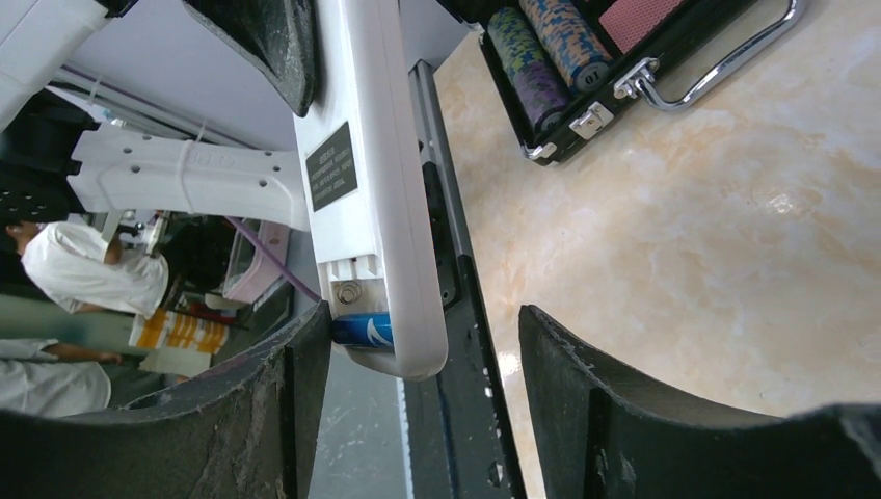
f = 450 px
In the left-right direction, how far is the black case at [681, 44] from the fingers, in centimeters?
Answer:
17.6 right
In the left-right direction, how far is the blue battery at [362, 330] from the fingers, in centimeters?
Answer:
1.9 left
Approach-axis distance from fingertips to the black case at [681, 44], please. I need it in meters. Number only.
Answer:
0.237
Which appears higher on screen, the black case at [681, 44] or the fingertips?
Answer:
the black case at [681, 44]
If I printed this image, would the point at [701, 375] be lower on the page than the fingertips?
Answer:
yes
